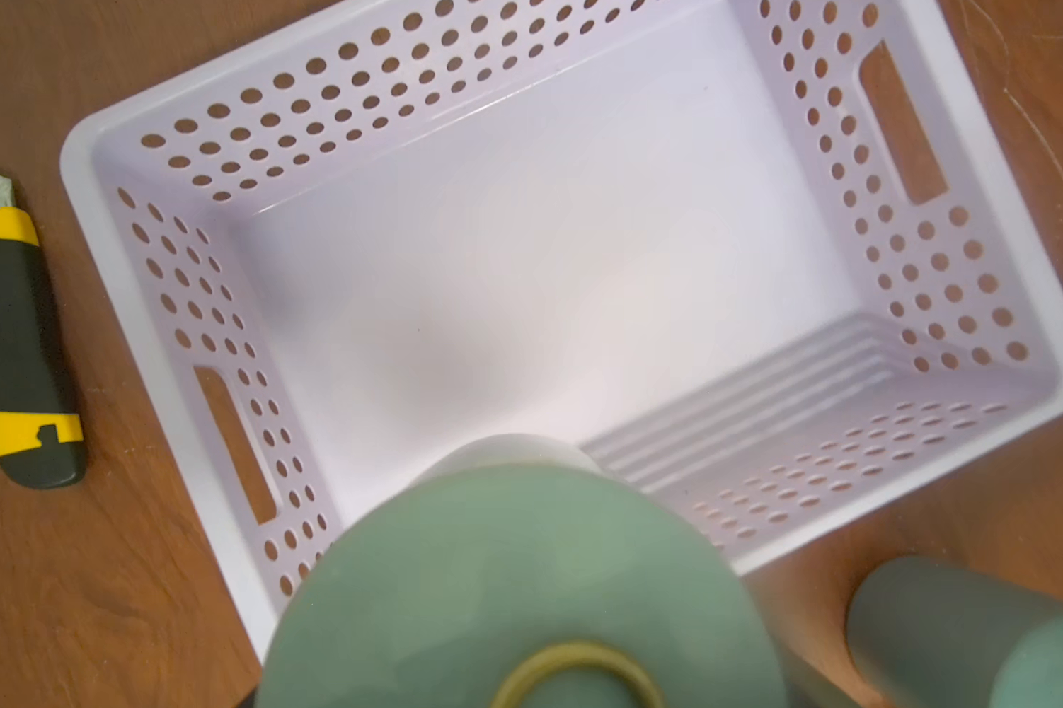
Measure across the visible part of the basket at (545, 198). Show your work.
Physical size ≈ 34.2 cm
Edges: (169, 443), (977, 101)
Size in the image = √((977 - 169)² + (443 - 101)²) = 877 px
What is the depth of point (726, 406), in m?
0.265
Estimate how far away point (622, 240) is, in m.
0.266
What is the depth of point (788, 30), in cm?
24.2
